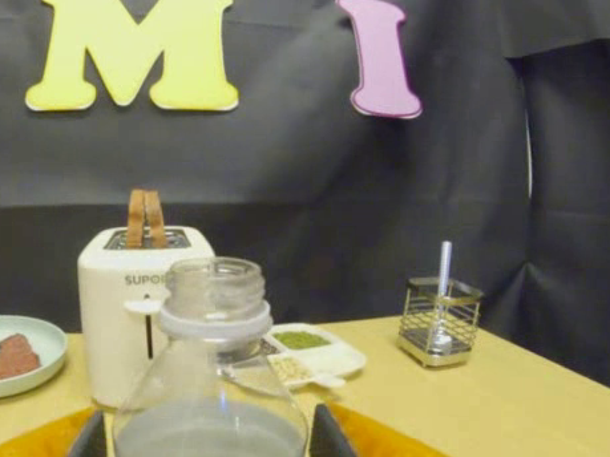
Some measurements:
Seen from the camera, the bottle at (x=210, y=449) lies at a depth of 3.9 inches.
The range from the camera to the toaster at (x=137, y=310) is 11.9 inches.
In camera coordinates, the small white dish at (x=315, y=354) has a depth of 18.5 inches.
